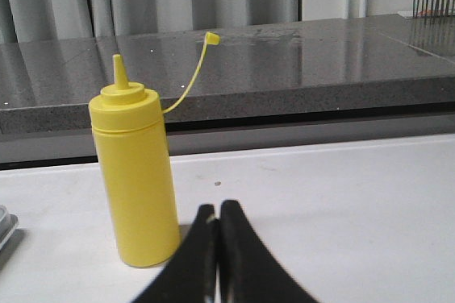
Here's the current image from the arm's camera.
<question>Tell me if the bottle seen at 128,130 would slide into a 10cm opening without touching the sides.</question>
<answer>yes</answer>
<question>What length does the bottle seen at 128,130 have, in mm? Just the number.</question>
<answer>200</answer>
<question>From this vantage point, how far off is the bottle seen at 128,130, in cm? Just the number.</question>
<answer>32.3</answer>
